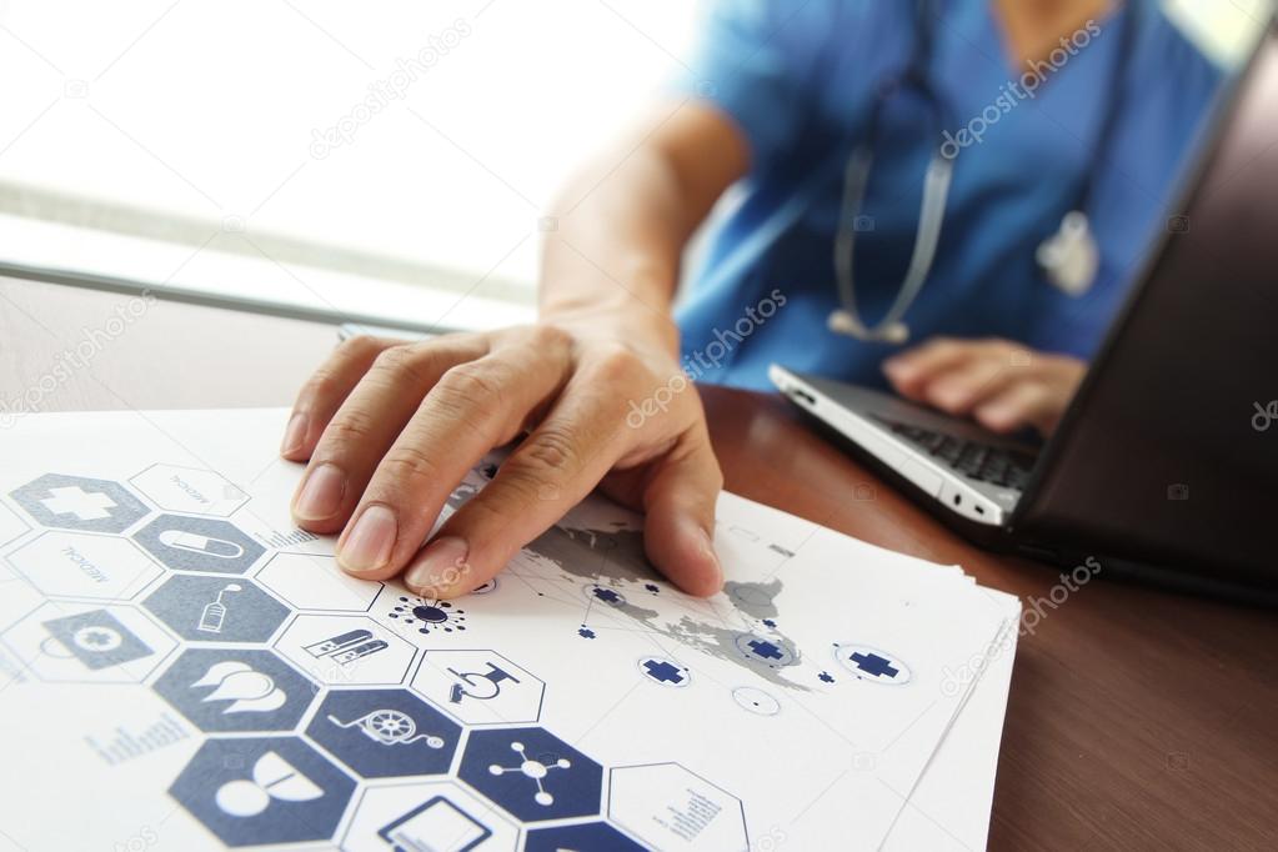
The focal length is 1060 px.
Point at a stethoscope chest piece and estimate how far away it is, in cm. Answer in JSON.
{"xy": [1071, 256], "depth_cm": 73.4}
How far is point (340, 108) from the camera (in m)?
0.865
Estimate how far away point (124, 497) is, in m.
0.351
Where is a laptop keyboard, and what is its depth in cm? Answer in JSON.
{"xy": [968, 455], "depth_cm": 53.9}
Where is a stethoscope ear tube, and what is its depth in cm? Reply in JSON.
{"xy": [918, 257], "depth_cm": 72.5}
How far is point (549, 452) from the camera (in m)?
0.402
